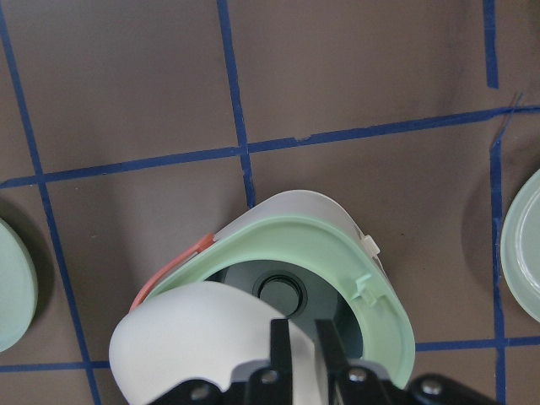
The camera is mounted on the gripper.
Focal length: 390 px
- whether the dark inner pot @ [287, 291] is farther from the viewer than the spot at [24, 282]
(Y/N)
- N
- Give me the direct distance from the dark inner pot @ [287, 291] to the spot at [24, 282]. [m]
- about 0.325 m
- Is the spot at [260, 27] less than 0.16 m from the camera? (Y/N)
- N
- If you measured straight from the spot at [402, 90] to the spot at [101, 55] with a ruler, what would you get? [m]
- about 0.306 m
